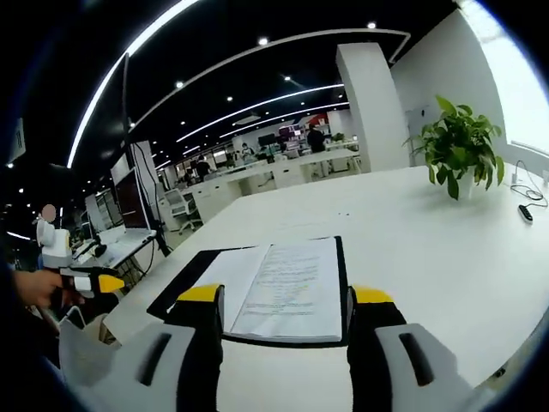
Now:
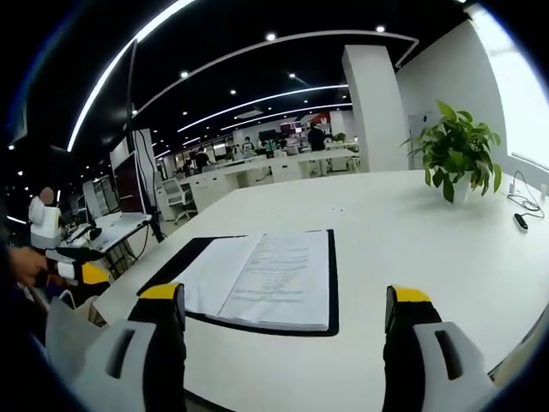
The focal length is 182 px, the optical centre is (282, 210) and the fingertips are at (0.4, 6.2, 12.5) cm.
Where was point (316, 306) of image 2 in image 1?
[328, 317]
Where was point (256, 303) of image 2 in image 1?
[268, 317]
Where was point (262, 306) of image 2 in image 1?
[274, 320]
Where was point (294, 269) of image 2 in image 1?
[304, 281]
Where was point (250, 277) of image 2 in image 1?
[261, 291]
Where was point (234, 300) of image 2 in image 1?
[246, 315]
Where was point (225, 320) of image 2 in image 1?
[238, 336]
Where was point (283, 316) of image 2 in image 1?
[296, 329]
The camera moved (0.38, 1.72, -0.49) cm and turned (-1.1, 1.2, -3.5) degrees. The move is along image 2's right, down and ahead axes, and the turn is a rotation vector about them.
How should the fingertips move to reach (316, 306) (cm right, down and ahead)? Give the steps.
Match in image 1: (328, 317)
Lens distortion: too large to triangulate
Depth by eye ≈ 24.9 cm
Right of the camera ≈ 5.3 cm
Down from the camera ≈ 14.9 cm
From the fingertips = (right, down, depth) - fingertips = (5.3, 14.9, 24.9) - (0.4, 6.2, 12.5) = (4.9, 8.7, 12.4) cm
Is that point where the fingertips would close? no
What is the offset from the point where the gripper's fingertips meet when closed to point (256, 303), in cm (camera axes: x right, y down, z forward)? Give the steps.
Match in image 1: (268, 317)
Lens distortion: too large to triangulate
Depth by eye ≈ 27.8 cm
Right of the camera ≈ -4.3 cm
Down from the camera ≈ 15.8 cm
From the fingertips = (right, down, depth) - fingertips = (-4.3, 15.8, 27.8) - (0.4, 6.2, 12.5) = (-4.7, 9.6, 15.3) cm
Is that point where the fingertips would close? no
